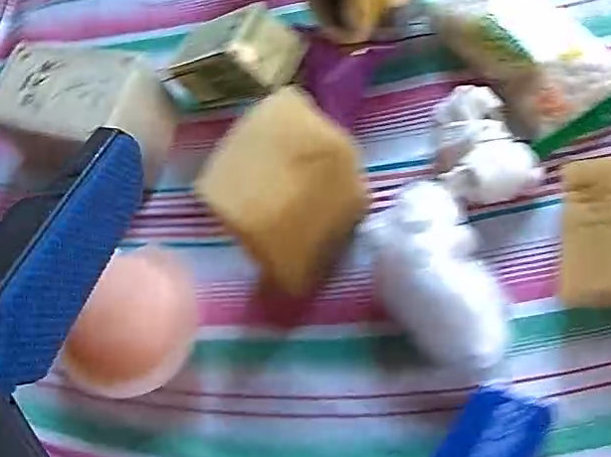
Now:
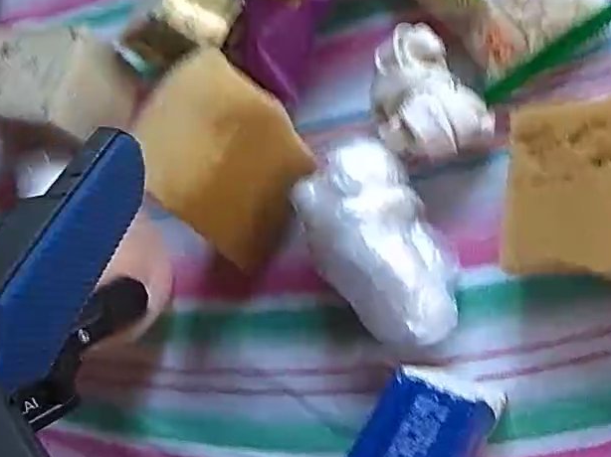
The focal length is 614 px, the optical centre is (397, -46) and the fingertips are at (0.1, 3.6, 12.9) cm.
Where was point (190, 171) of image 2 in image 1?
[268, 202]
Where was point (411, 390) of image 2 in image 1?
[491, 401]
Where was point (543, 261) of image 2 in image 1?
[595, 294]
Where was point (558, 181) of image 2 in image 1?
[608, 225]
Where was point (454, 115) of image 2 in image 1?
[510, 165]
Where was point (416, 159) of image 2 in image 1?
[473, 202]
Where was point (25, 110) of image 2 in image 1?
[66, 128]
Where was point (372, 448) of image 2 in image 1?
[452, 456]
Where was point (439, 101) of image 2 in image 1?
[497, 152]
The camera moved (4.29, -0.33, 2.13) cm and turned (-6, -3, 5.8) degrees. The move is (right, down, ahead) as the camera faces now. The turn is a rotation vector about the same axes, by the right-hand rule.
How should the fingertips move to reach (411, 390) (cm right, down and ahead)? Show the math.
In image 1: (491, 401)
Lens distortion: too large to triangulate
Depth by eye ≈ 12.6 cm
Right of the camera ≈ 0.4 cm
Down from the camera ≈ 11.0 cm
From the fingertips = (right, down, depth) - fingertips = (0.4, 11.0, 12.6) - (0.1, 3.6, 12.9) = (0.3, 7.4, -0.3) cm
Would closing now pinch that exact spot? no
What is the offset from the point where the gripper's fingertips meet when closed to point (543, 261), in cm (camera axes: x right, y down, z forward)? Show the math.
In image 1: (595, 294)
Lens distortion: too large to triangulate
Depth by eye ≈ 15.5 cm
Right of the camera ≈ 4.2 cm
Down from the camera ≈ 8.7 cm
From the fingertips = (right, down, depth) - fingertips = (4.2, 8.7, 15.5) - (0.1, 3.6, 12.9) = (4.1, 5.1, 2.6) cm
Would closing now pinch that exact spot? no
